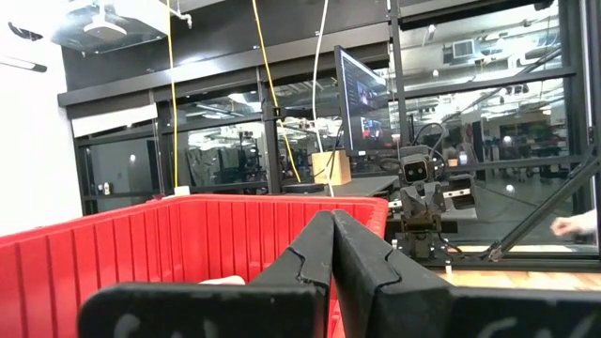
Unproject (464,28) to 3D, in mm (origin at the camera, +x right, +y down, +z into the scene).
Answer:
(1463, -1303, 2728)

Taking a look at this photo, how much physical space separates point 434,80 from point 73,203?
4932 millimetres

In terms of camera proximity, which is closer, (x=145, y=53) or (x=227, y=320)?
(x=227, y=320)

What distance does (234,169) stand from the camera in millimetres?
4016

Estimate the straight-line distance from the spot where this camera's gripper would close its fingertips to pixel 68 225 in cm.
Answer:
47.7

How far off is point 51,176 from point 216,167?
2207mm

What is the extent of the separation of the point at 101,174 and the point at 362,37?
13.738 ft

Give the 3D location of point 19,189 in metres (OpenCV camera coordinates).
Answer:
(-3.458, 0.208, 3.658)

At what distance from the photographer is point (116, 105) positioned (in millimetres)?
4239

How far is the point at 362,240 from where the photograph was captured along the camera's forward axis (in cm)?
7.8

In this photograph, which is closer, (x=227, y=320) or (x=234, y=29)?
(x=227, y=320)

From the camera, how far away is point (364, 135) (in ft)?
3.927

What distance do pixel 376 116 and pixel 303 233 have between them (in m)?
1.320

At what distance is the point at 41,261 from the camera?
39.4 cm

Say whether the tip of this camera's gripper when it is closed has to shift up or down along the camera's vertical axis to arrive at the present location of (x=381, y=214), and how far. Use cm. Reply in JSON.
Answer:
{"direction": "down", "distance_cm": 4.6}

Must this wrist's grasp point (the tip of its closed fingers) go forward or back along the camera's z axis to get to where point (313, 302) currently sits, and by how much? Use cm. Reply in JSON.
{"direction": "back", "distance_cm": 7.5}

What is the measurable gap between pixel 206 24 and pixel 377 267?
3816 mm

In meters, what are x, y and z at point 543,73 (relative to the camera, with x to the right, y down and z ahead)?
(2.001, -0.821, 2.500)

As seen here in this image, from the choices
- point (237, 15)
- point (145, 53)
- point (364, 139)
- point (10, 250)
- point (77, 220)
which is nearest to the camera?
point (10, 250)

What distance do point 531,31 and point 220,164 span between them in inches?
141.40

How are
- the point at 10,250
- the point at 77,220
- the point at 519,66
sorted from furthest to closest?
the point at 519,66 → the point at 77,220 → the point at 10,250

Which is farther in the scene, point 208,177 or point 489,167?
point 208,177

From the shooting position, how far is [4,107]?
3522mm

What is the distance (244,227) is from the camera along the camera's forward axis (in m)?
0.656

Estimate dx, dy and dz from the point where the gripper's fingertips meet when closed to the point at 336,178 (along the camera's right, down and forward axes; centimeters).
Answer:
(16.1, 1.5, 144.6)

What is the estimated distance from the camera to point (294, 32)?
2.945m

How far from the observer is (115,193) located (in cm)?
443.8
